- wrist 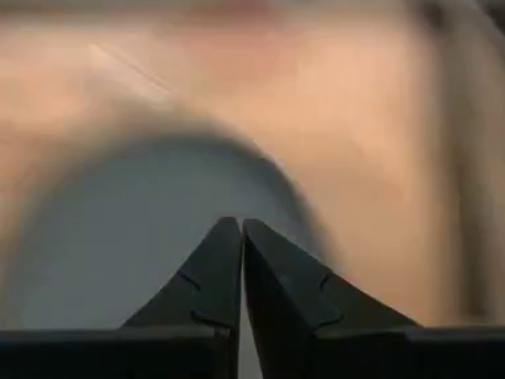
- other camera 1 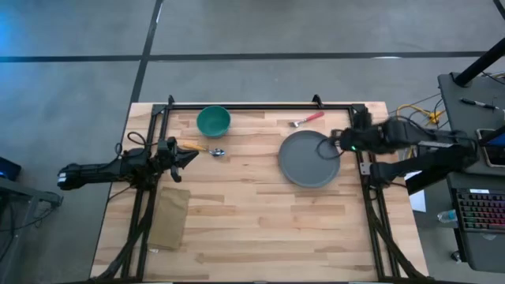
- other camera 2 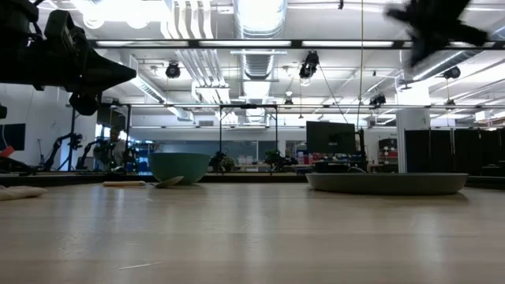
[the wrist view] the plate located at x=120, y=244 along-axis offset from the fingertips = 200 mm
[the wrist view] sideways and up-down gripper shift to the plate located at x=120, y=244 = 80 mm to the left, 123 mm down
